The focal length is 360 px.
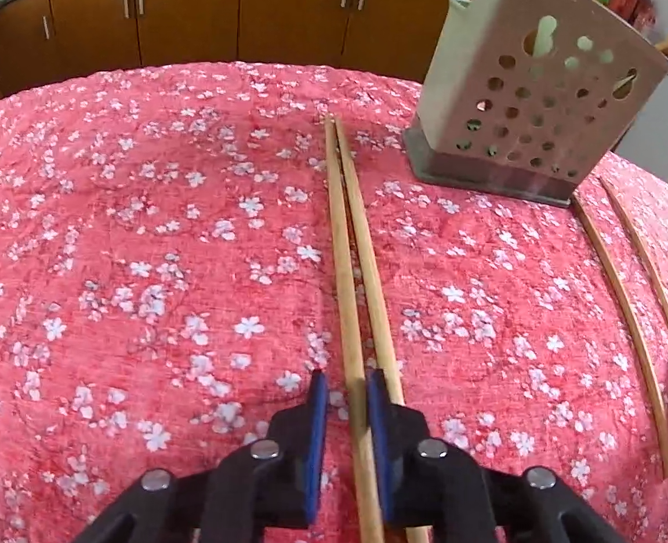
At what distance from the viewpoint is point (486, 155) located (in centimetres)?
19.1

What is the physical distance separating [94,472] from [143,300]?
74 mm

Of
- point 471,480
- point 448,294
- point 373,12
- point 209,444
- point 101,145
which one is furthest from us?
point 373,12

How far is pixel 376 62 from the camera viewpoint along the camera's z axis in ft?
3.865

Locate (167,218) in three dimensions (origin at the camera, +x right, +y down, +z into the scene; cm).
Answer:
(-8.3, -2.7, 16.4)

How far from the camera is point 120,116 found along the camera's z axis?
212 mm

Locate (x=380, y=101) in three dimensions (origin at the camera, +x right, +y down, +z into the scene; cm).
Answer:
(3.5, -13.5, 25.8)

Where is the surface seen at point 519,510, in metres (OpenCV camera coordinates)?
(0.040, 0.051, 0.056)

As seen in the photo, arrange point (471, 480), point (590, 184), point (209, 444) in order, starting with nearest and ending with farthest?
point (471, 480) < point (209, 444) < point (590, 184)

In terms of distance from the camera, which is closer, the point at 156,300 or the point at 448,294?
the point at 156,300

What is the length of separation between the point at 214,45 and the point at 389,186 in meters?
1.245

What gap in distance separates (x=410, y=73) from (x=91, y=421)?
1.441m

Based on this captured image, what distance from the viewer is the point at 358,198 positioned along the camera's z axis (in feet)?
0.601

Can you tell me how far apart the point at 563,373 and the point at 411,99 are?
235 mm

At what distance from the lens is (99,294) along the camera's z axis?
0.441ft

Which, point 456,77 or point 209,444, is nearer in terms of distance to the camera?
point 209,444

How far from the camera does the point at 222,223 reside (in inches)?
6.55

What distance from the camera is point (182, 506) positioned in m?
0.059

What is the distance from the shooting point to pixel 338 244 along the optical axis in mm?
163

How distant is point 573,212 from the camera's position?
0.224 metres

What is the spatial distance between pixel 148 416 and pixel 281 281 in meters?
0.079

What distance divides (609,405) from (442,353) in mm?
105
